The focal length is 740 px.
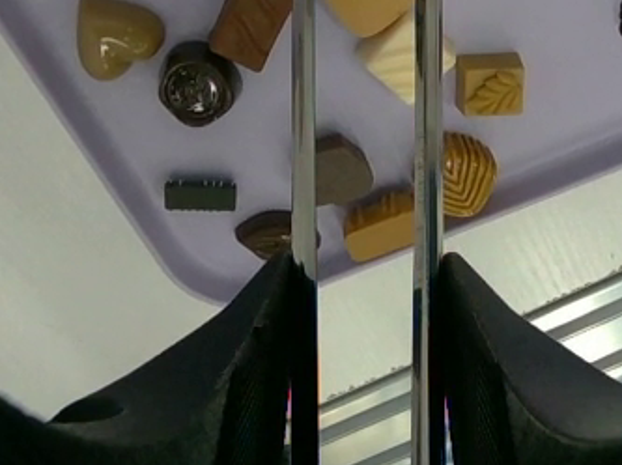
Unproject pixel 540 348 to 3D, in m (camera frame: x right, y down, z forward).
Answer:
(0.029, 0.015, 0.093)

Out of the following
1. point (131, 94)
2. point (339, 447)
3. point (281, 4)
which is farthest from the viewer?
point (339, 447)

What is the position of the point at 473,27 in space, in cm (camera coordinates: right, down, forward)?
(5.8, -7.3, 25.1)

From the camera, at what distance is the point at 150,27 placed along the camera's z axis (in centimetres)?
24.5

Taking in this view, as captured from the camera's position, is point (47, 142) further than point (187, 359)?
Yes

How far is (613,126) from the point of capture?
0.275 meters

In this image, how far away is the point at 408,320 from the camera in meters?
0.324

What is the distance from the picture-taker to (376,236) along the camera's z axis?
27.9 cm

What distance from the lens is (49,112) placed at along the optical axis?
26.9 cm

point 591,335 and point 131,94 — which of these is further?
point 591,335

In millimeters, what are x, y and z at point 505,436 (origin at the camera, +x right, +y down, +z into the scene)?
(17, 18, 66)

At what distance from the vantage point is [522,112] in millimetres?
270

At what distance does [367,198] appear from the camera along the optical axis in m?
0.283

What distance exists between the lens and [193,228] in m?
0.294

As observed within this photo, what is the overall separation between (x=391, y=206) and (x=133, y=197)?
97 mm

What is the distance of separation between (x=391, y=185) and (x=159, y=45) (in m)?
0.100

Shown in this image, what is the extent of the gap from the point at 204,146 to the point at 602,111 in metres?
0.152

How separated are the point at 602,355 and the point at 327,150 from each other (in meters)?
0.173

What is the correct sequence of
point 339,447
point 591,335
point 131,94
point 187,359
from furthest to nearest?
point 339,447 > point 591,335 > point 131,94 > point 187,359

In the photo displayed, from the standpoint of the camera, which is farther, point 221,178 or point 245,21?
point 221,178

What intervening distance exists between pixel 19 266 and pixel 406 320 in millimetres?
160

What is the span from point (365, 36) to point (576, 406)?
190 millimetres

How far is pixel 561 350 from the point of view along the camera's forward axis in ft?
0.306
